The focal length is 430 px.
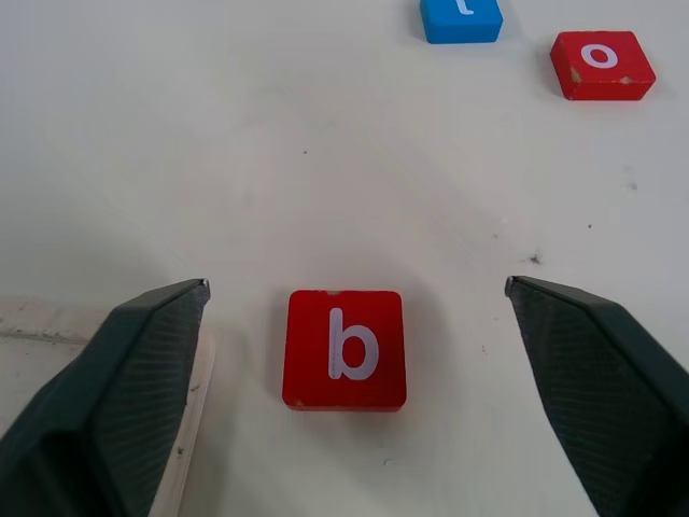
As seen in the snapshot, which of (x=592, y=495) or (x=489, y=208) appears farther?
(x=489, y=208)

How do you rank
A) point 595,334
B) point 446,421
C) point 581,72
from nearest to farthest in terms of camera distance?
point 595,334 < point 446,421 < point 581,72

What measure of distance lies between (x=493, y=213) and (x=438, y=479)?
0.278 ft

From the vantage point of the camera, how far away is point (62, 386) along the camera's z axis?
0.193ft

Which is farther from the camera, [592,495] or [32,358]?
[32,358]

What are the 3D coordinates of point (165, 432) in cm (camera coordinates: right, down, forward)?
(-3.1, 3.1, 7.6)

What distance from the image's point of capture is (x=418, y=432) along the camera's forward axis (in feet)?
0.372

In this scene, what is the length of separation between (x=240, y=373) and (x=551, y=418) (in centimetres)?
7.9

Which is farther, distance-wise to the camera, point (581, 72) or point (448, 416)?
point (581, 72)

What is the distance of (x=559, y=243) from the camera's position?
140 mm

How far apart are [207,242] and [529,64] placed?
15.1 cm

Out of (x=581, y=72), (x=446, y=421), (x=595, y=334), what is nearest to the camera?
(x=595, y=334)

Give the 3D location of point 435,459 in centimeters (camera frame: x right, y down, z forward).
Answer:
(2.5, 5.2, 11.0)

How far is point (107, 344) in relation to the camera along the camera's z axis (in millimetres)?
65

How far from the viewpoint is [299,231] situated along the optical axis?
14.1 cm

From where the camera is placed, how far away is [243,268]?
0.135m

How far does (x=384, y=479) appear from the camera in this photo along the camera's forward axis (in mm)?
109

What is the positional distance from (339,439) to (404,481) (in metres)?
0.019

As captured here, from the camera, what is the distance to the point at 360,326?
0.380ft

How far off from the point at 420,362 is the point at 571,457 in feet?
0.154

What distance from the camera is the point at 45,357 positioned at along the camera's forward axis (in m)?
0.118

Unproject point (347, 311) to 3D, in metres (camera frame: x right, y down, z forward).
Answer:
(0.002, 0.015, 0.118)

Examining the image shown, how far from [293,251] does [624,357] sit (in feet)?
0.313
